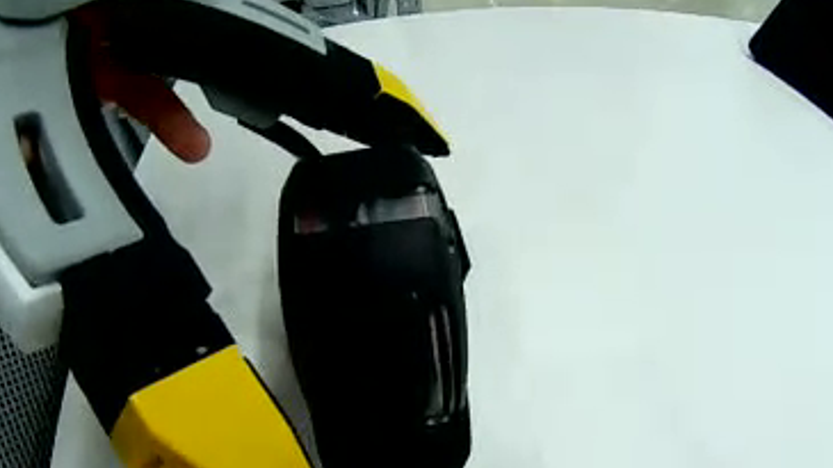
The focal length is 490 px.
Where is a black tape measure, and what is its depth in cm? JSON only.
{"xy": [375, 325], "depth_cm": 10.7}
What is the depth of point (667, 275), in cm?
19.0
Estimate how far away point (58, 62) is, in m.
0.077
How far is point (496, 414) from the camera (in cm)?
16.1
